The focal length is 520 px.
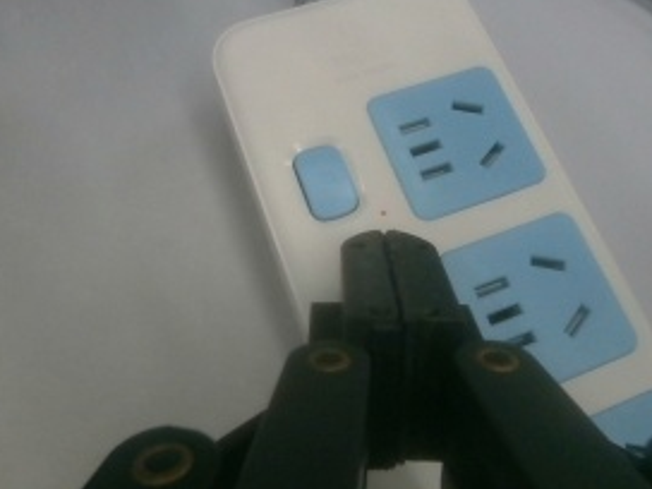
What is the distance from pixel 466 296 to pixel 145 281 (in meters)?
0.083

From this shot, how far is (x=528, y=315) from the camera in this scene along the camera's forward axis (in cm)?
11.0

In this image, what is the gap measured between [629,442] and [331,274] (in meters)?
0.068

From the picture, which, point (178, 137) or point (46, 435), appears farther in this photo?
point (178, 137)

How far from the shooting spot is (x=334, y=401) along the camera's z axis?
6.2cm

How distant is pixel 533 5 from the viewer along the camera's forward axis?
6.83 inches

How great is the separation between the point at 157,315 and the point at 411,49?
94mm

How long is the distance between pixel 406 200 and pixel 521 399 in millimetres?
62

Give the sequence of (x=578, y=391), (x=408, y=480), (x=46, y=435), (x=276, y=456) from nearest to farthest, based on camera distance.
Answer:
(x=276, y=456) → (x=408, y=480) → (x=578, y=391) → (x=46, y=435)

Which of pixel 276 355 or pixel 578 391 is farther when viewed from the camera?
pixel 276 355

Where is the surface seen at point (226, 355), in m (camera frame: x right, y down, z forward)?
(-0.025, 0.028, 0.134)

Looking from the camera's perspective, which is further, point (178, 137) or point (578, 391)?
point (178, 137)

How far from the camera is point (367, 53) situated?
13.0 centimetres

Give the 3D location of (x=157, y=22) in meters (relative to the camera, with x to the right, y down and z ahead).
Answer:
(-0.053, -0.070, 0.165)

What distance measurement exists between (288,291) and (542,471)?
0.243 feet

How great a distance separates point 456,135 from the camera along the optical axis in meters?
0.123

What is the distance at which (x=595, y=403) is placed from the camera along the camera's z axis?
104 millimetres

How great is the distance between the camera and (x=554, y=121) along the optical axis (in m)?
0.159

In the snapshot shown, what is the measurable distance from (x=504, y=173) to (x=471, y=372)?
0.217 ft

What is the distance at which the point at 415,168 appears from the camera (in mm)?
120

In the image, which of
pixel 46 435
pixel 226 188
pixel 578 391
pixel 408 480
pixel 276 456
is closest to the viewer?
pixel 276 456

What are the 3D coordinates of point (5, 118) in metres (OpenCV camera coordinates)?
(-0.093, -0.037, 0.152)

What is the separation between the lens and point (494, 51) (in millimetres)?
131
